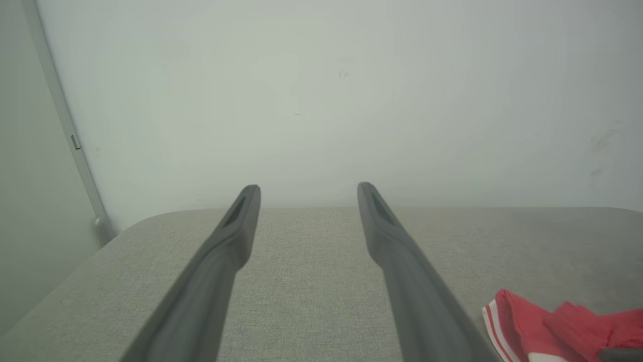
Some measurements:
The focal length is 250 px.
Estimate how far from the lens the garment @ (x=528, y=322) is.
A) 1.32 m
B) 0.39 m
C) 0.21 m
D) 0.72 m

C

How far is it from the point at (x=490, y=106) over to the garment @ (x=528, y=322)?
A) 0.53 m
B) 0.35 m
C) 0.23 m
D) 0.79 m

A

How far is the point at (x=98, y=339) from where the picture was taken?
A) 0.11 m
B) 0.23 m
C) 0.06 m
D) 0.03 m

B

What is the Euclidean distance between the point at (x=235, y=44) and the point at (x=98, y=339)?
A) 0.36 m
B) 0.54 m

B

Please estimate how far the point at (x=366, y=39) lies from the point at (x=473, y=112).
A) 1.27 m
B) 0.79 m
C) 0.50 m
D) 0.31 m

D

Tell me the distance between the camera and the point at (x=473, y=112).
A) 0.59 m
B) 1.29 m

A

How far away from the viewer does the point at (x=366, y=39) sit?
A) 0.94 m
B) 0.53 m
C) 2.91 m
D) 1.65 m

B

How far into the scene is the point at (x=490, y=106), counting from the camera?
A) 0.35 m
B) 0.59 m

B

